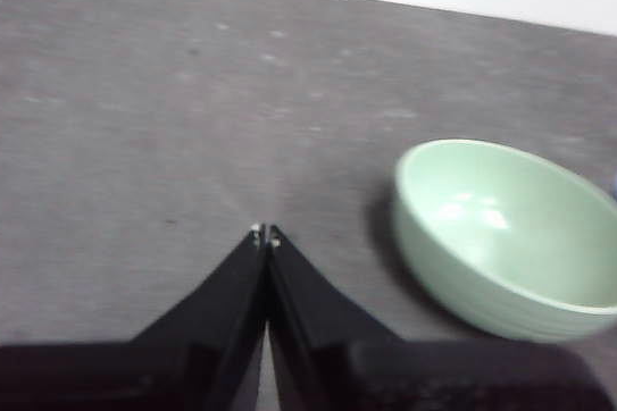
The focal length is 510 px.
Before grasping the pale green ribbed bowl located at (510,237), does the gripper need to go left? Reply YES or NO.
NO

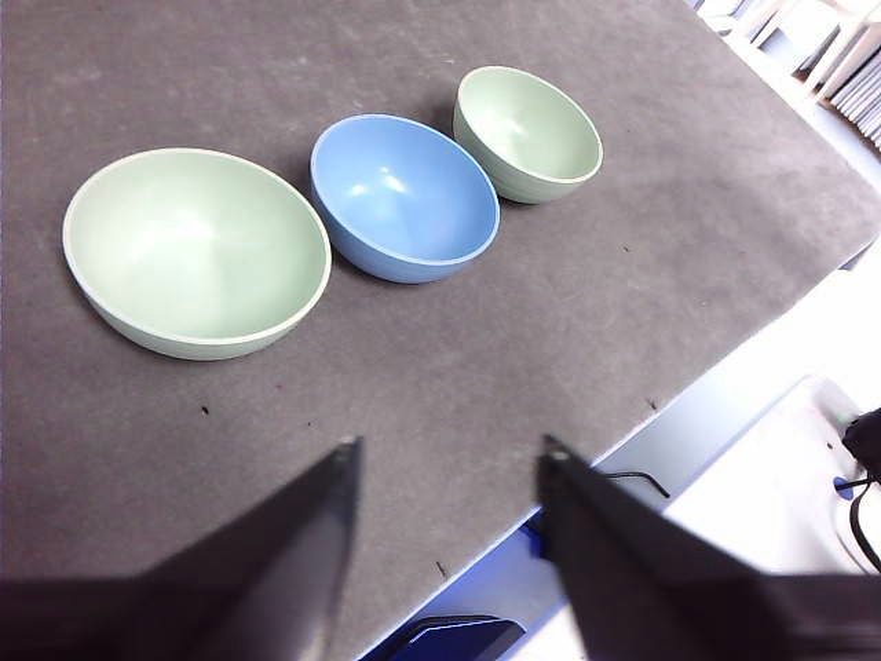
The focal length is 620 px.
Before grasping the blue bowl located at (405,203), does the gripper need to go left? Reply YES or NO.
YES

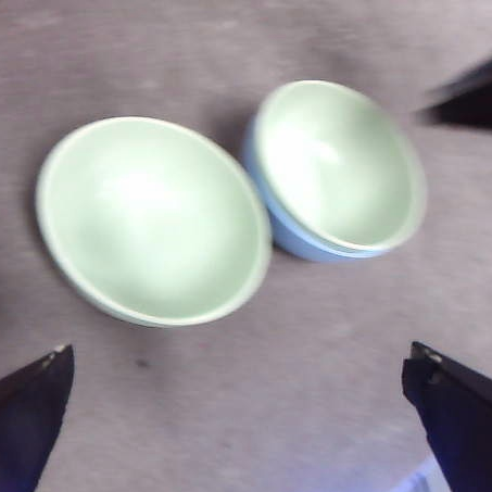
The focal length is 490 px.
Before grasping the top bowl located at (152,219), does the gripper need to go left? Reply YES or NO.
YES

